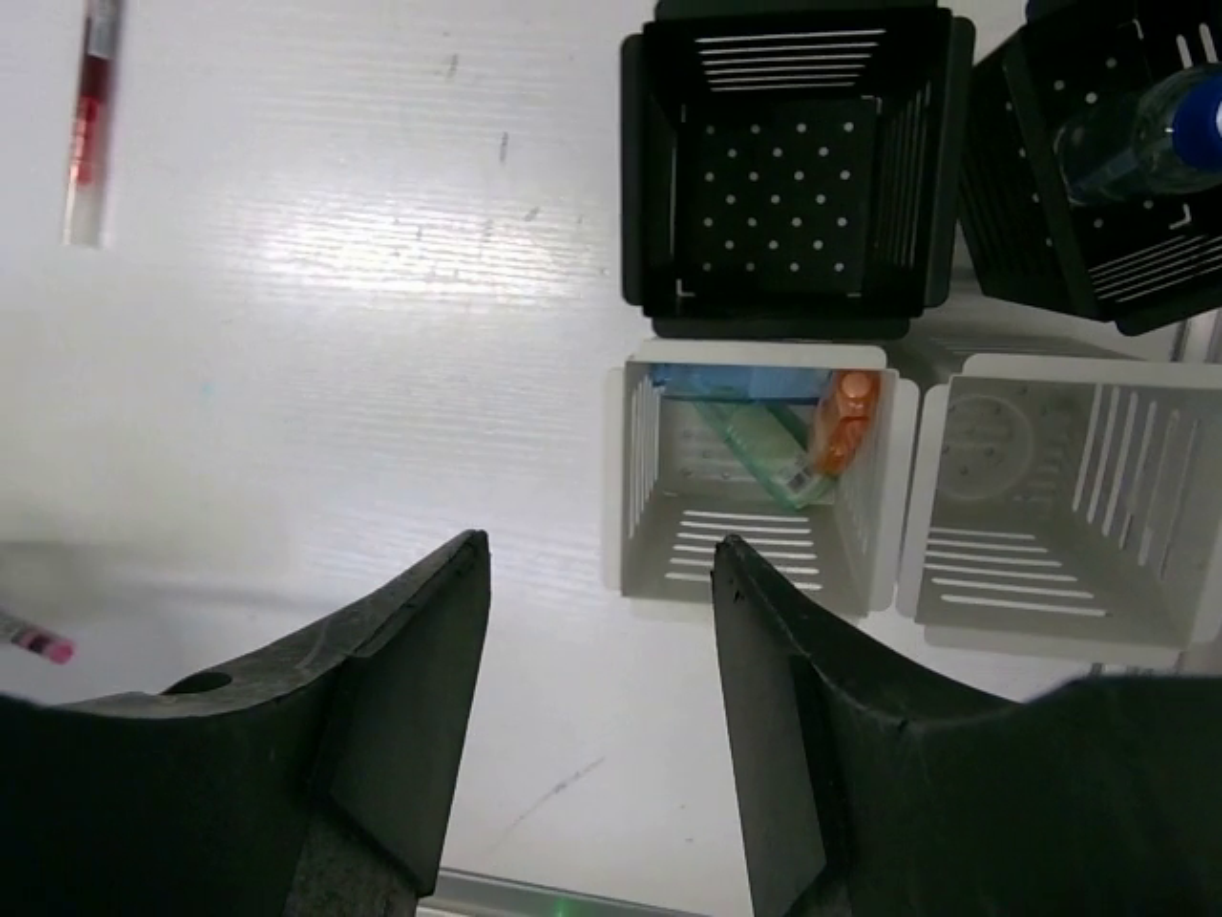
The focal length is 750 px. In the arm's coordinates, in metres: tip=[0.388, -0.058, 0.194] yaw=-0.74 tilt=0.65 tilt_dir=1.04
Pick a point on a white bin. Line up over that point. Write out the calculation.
White bin: at (680, 491)
Where the gripper would land: (682, 404)
Error right in the image ≈ 0.000 m
Error up in the image ≈ -0.038 m
Image right, in the arm's axes = (cos(yaw), sin(yaw)) = (cos(-0.74), sin(-0.74)) = (0.738, -0.674)
Image up, in the arm's axes = (-sin(yaw), cos(yaw)) = (0.674, 0.738)
Move = error right × image right + error up × image up = 0.000 × (0.738, -0.674) + (-0.038) × (0.674, 0.738) = (-0.026, -0.028) m
Goal = tip + move = (0.388, -0.058) + (-0.026, -0.028) = (0.362, -0.086) m
Length of the move = √((-0.026)² + (-0.028)²) = 0.038 m
Already lined up (within 0.02 m)? 0.038 ≥ 0.02, so no
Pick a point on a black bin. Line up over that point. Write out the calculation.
Black bin: at (795, 134)
Where the gripper would land: (682, 404)
Error right in the image ≈ 0.042 m
Error up in the image ≈ 0.106 m
Image right, in the arm's axes = (cos(yaw), sin(yaw)) = (cos(-0.74), sin(-0.74)) = (0.738, -0.674)
Image up, in the arm's axes = (-sin(yaw), cos(yaw)) = (0.674, 0.738)
Move = error right × image right + error up × image up = 0.042 × (0.738, -0.674) + 0.106 × (0.674, 0.738) = (0.102, 0.050) m
Goal = tip + move = (0.388, -0.058) + (0.102, 0.050) = (0.490, -0.008) m
Length of the move = √(0.102² + 0.050²) = 0.114 m
Already lined up (within 0.02 m)? 0.114 ≥ 0.02, so no
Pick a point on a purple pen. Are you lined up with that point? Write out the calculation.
Purple pen: at (23, 635)
Where the gripper would land: (682, 404)
Error right in the image ≈ -0.359 m
Error up in the image ≈ -0.138 m
Image right, in the arm's axes = (cos(yaw), sin(yaw)) = (cos(-0.74), sin(-0.74)) = (0.738, -0.674)
Image up, in the arm's axes = (-sin(yaw), cos(yaw)) = (0.674, 0.738)
Move = error right × image right + error up × image up = -0.359 × (0.738, -0.674) + (-0.138) × (0.674, 0.738) = (-0.358, 0.140) m
Goal = tip + move = (0.388, -0.058) + (-0.358, 0.140) = (0.030, 0.082) m
Length of the move = √((-0.358)² + 0.140²) = 0.384 m
Lined up (within 0.02 m)? 0.384 ≥ 0.02, so no
